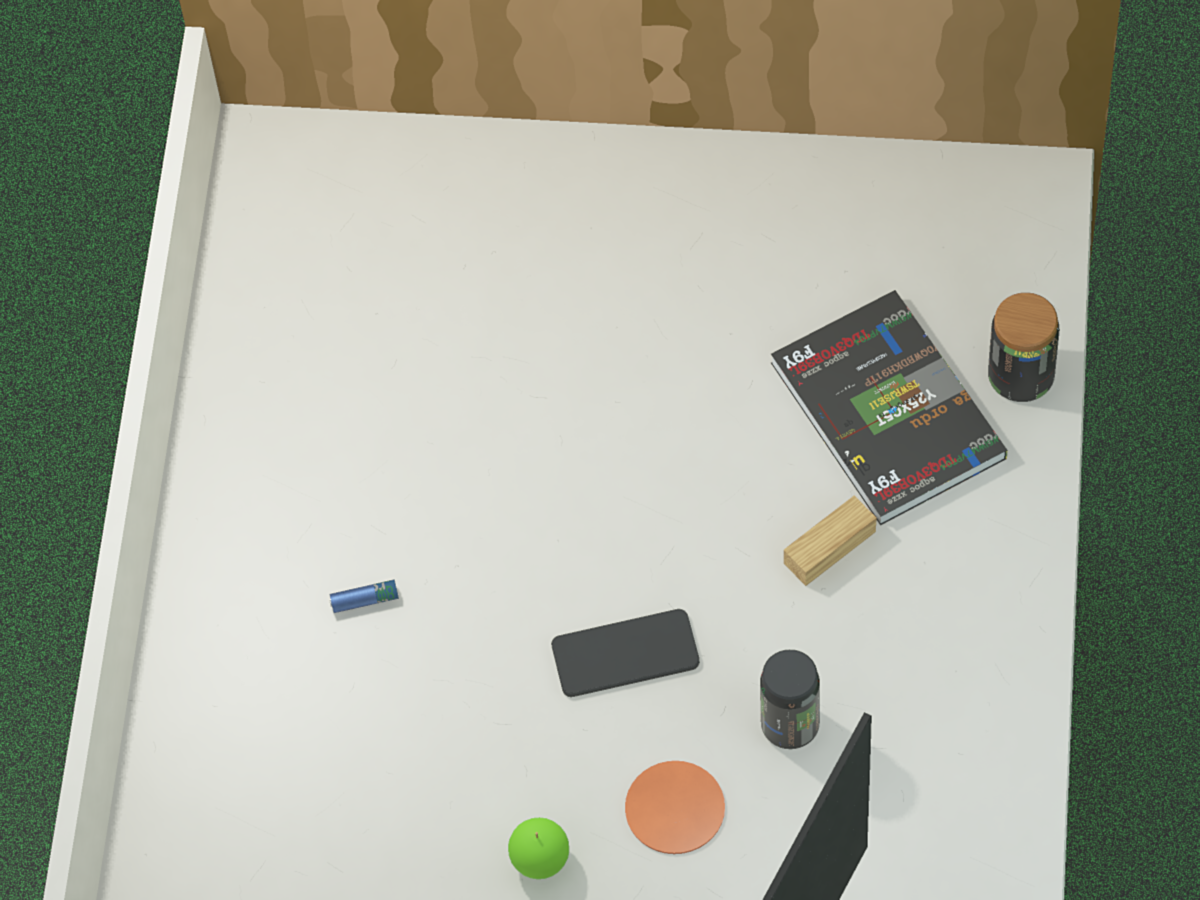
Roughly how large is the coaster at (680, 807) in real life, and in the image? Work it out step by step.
True size ≈ 10.0 cm
Edge pixels: (625, 807), (724, 807)
Apparent size = 724 − 625 = 99 px
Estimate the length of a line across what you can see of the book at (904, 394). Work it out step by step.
True size ≈ 15.8 cm
Edge pixels: (828, 447), (947, 366)
Apparent size = √((947 − 828)² + (447 − 366)²) = 144 px
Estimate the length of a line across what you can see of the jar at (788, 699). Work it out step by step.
True size ≈ 5.9 cm
Edge pixels: (760, 699), (819, 699)
Apparent size = 819 − 760 = 59 px
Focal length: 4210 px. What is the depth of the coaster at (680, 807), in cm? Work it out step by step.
Depth = focal length × true size ÷ apparent size = 4210 × 10.0 ÷ 99 = 425.3 cm
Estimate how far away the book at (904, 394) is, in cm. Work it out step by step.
Depth = focal length × true size ÷ apparent size = 4210 × 15.8 ÷ 144 = 461.9 cm
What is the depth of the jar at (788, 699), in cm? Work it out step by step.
Depth = focal length × true size ÷ apparent size = 4210 × 5.9 ÷ 59 = 421.0 cm
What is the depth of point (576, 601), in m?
4.370
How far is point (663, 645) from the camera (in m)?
4.332
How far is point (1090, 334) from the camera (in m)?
5.483
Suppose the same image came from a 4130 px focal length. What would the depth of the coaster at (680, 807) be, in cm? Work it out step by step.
Depth = focal length × true size ÷ apparent size = 4130 × 10.0 ÷ 99 = 417.2 cm
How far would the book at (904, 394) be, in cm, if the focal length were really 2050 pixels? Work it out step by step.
Depth = focal length × true size ÷ apparent size = 2050 × 15.8 ÷ 144 = 224.9 cm
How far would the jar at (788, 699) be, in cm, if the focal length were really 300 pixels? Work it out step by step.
Depth = focal length × true size ÷ apparent size = 300 × 5.9 ÷ 59 = 30.0 cm
